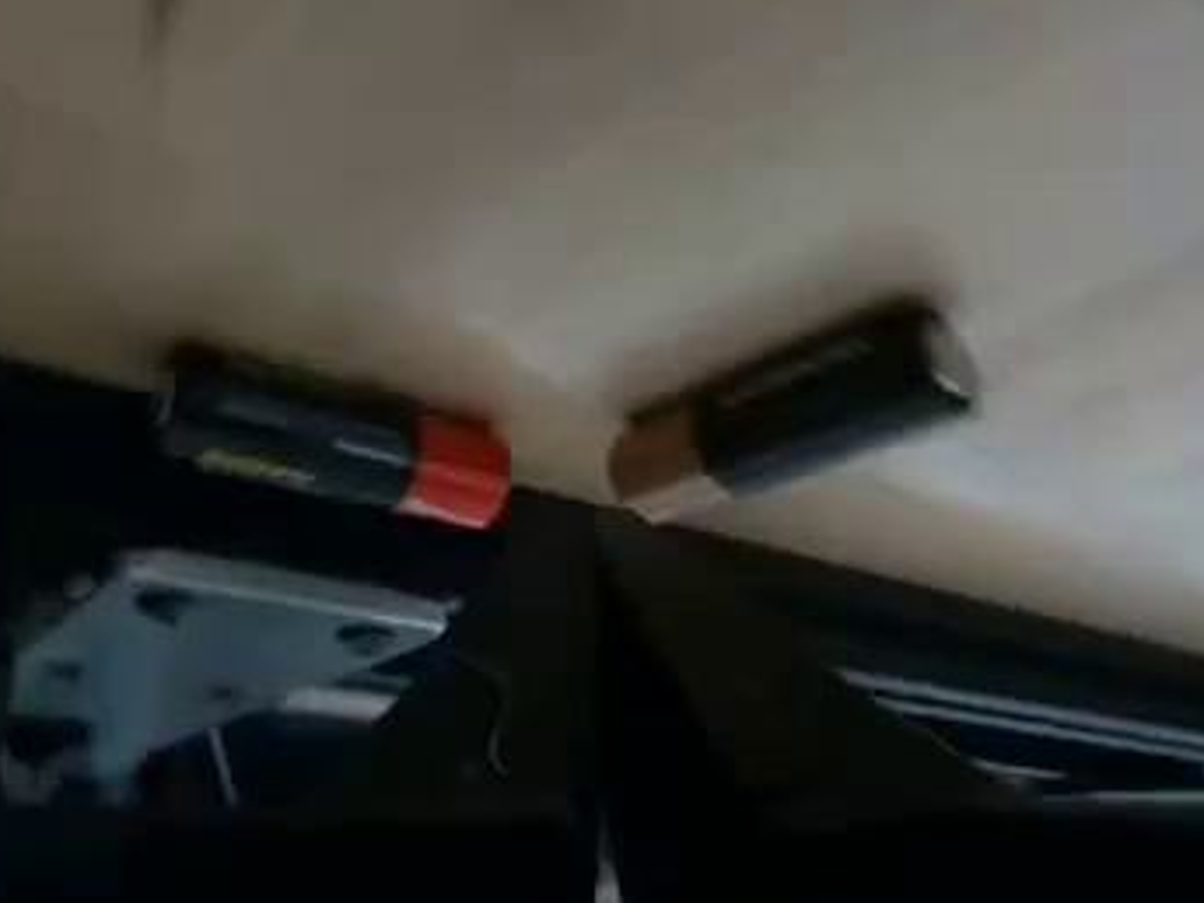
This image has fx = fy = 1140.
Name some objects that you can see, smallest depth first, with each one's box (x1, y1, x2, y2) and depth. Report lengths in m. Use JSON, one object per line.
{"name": "black and copper battery", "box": [609, 298, 976, 522], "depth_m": 0.132}
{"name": "black and red battery", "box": [158, 343, 511, 528], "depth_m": 0.141}

